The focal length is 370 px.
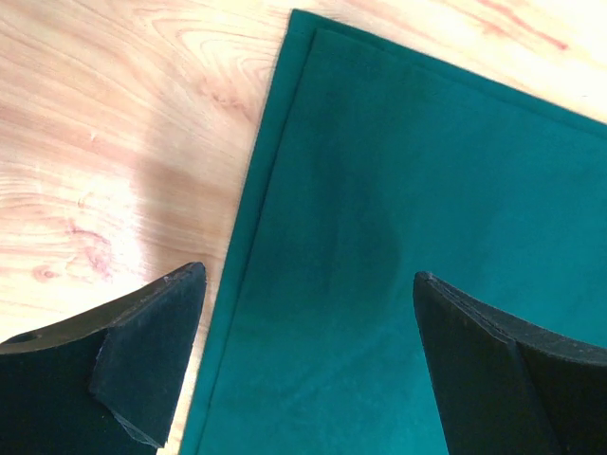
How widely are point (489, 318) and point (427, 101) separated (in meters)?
0.099

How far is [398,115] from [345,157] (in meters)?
0.029

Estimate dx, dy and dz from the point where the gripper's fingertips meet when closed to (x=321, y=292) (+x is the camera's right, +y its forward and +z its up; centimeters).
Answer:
(0.6, 1.5, -0.9)

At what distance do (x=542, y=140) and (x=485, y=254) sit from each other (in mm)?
59

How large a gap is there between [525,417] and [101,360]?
0.086m

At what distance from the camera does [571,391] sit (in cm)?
5.9

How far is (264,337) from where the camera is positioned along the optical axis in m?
0.164

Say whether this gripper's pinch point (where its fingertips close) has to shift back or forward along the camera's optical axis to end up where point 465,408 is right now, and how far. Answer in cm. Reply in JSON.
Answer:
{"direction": "back", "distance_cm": 5.1}

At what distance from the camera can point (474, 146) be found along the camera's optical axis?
0.539 ft

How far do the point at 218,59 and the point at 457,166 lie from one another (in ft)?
0.361

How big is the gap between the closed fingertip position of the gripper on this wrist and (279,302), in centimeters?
2.2

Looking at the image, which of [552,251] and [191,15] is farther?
[552,251]

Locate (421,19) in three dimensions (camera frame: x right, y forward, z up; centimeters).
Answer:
(4.6, 15.0, 8.7)

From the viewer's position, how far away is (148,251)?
5.84 inches

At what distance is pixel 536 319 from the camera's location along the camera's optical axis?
0.609 feet

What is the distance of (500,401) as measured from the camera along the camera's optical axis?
8.1 cm

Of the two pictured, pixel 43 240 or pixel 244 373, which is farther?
pixel 244 373

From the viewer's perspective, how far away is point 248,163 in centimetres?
14.9

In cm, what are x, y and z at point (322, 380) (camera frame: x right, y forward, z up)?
(0.6, 17.3, -7.0)

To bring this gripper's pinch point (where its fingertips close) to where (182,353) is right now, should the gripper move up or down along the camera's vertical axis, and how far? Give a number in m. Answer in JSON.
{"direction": "down", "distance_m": 0.023}

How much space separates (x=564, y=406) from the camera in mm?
61

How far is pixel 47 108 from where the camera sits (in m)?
0.133

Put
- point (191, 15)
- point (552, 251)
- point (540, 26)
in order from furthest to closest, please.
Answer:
point (552, 251) > point (540, 26) > point (191, 15)

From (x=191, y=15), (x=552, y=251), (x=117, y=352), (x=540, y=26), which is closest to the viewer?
(x=117, y=352)

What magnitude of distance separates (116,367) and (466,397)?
0.088 meters

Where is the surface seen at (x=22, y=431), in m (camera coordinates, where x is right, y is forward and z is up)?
(-0.047, 0.060, -0.033)

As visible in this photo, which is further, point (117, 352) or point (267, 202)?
point (267, 202)
